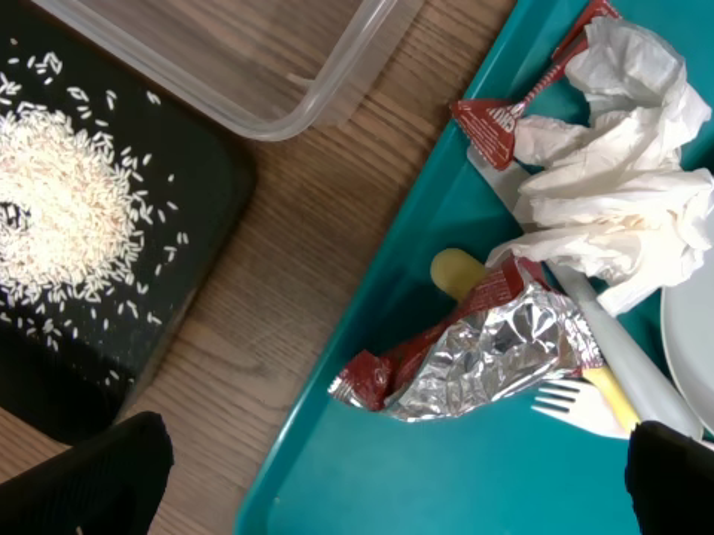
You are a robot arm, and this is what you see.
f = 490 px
Input: Relative to the red-and-white wrapper near column 512, row 336, is a leftward gripper move in the camera view a move toward or away from it?
Output: away from
Input: Which half, top or bottom, does the red-and-white wrapper near column 512, row 336 occupy after the frame is given a three-quarter turn clockwise?
Output: top
